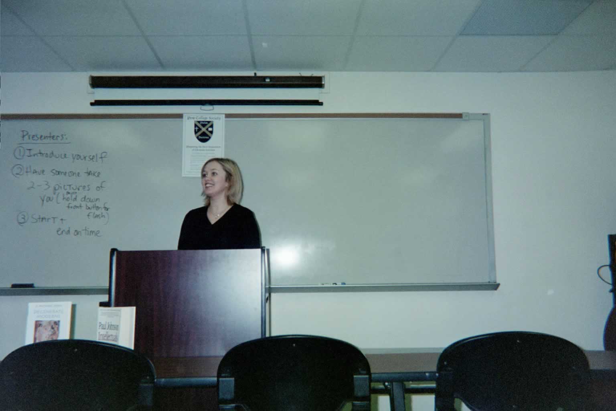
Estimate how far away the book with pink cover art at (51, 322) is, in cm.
139.0
